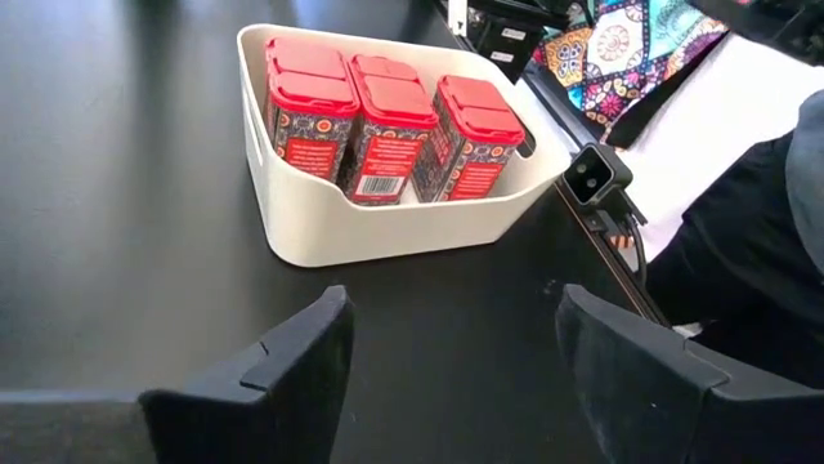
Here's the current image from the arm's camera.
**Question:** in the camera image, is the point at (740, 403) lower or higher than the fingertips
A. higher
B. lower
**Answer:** B. lower

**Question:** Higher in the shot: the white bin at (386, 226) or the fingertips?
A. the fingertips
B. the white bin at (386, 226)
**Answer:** B. the white bin at (386, 226)

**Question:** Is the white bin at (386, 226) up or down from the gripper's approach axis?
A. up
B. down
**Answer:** B. down

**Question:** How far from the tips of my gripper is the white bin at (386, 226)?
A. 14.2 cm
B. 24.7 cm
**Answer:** A. 14.2 cm

